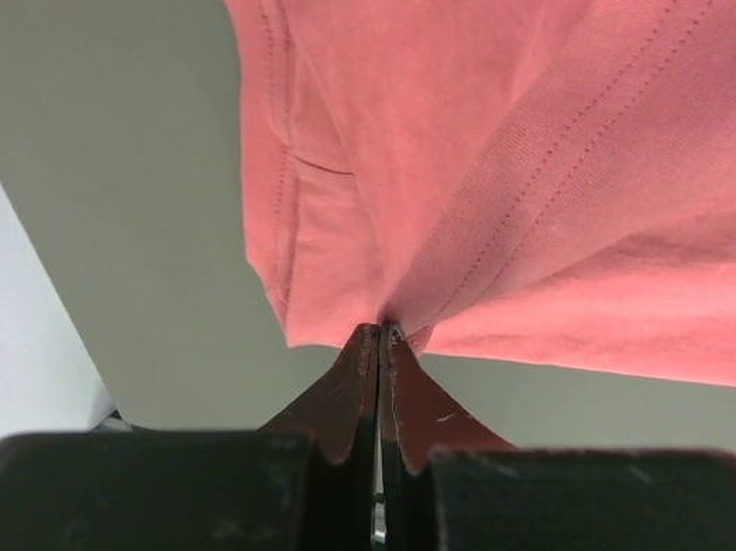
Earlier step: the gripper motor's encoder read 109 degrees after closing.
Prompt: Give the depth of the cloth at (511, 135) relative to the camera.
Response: 17.5 cm

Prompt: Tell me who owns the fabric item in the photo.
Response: The photo can't show who owns the fabric item, so I can't tell.

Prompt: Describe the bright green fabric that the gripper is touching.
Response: The fabric at the gripper isn't bright green; it is a pinkish coral colour with lines of stitching.

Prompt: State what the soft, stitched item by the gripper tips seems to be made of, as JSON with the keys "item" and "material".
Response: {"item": "stitched item by the gripper tips", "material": "woven or knitted fabric"}

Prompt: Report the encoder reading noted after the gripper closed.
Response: 109 degrees

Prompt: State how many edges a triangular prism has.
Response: A triangular prism has nine edges.

